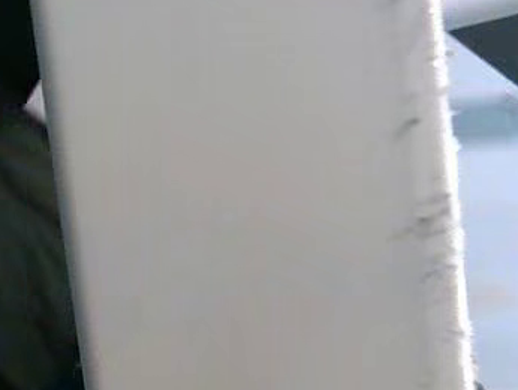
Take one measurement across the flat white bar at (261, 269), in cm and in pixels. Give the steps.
Physical span ~ 3.9 cm
Endpoints: (76, 287), (462, 251)
Span in pixels = sqrt((462 - 76)**2 + (287 - 251)**2) = 388 px
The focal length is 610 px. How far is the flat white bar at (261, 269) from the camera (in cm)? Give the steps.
Depth = focal length * physical span / span in pixels = 610 * 3.9 / 388 = 6.1 cm
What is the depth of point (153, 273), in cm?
5.9
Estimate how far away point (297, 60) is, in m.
0.060
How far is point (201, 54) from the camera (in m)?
0.061
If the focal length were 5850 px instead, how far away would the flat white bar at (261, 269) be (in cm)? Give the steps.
Depth = focal length * physical span / span in pixels = 5850 * 3.9 / 388 = 58.8 cm
